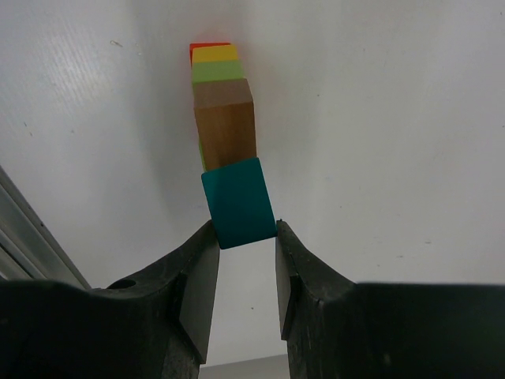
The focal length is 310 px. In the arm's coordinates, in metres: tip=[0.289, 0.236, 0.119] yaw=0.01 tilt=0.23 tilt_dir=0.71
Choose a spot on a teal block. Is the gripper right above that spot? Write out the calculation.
Teal block: at (235, 187)
Where the gripper would land: (227, 119)
Offset right in the picture ≈ -0.004 m
Offset up in the picture ≈ 0.027 m (as if seen from straight overhead; perspective puts the point's pixel below the landing spot)
Picture right, in the arm's axes = (cos(yaw), sin(yaw)) = (cos(0.01), sin(0.01)) = (1.000, 0.010)
Picture up, in the arm's axes = (-sin(yaw), cos(yaw)) = (-0.010, 1.000)
Move = offset right × picture right + offset up × picture up = -0.004 × (1.000, 0.010) + 0.027 × (-0.010, 1.000) = (-0.004, 0.027) m
Target = tip + move = (0.289, 0.236) + (-0.004, 0.027) = (0.285, 0.263) m
Distance to move = √((-0.004)² + 0.027²) = 0.027 m
Lined up (within 0.02 m)? 0.027 ≥ 0.02, so no
